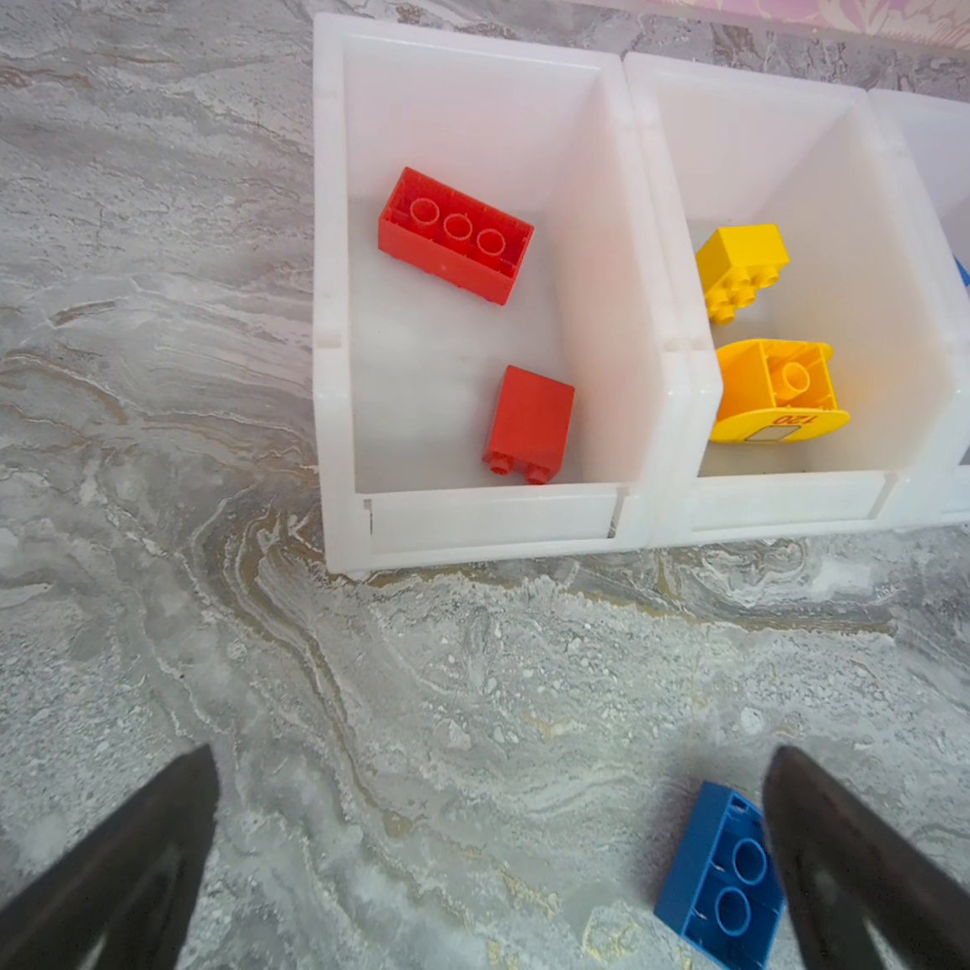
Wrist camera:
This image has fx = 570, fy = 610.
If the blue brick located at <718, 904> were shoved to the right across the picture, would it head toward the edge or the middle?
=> The edge
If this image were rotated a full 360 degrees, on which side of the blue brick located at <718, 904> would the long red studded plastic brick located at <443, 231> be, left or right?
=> Left
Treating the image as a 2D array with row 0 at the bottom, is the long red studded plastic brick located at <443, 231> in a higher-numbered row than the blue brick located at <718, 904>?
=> Yes
